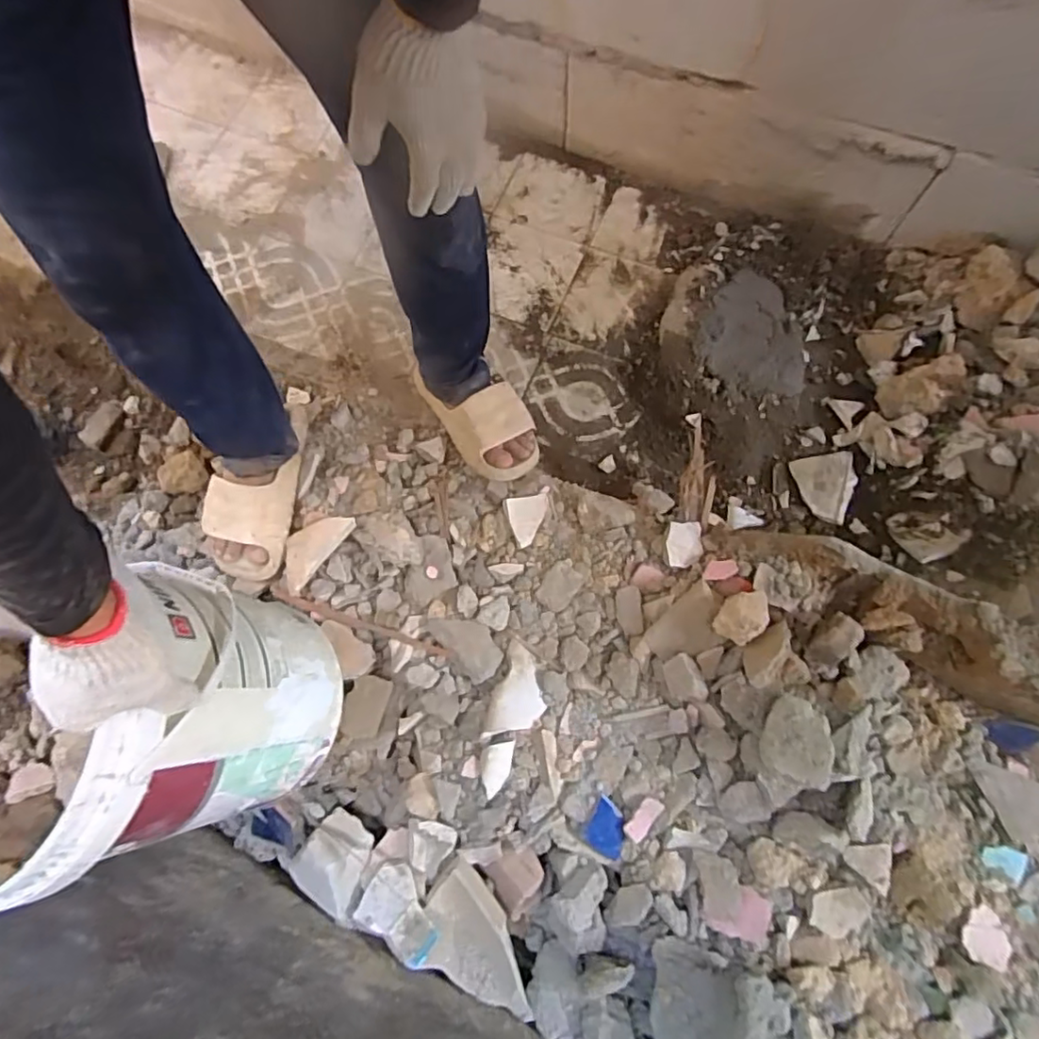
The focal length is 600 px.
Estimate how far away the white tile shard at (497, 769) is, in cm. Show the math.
Edges: (499, 741), (489, 800)
Real size ≈ 7.8 cm
Size in the image = √((499 - 489)² + (800 - 741)²) = 60 px
Depth = focal length × real size / size in the image = 600 × 7.8 / 60 = 78.0 cm
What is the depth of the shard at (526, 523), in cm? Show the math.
Edges: (525, 496), (525, 548)
Real size ≈ 7.5 cm
Size in the image = 548 - 496 = 52 px
Depth = focal length × real size / size in the image = 600 × 7.5 / 52 = 86.5 cm
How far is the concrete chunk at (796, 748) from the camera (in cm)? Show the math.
Edges: (801, 697), (801, 788)
Real size ≈ 10.7 cm
Size in the image = 788 - 697 = 91 px
Depth = focal length × real size / size in the image = 600 × 10.7 / 91 = 70.5 cm
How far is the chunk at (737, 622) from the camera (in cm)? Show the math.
Edges: (712, 621), (770, 621)
Real size ≈ 7.0 cm
Size in the image = 770 - 712 = 58 px
Depth = focal length × real size / size in the image = 600 × 7.0 / 58 = 72.4 cm
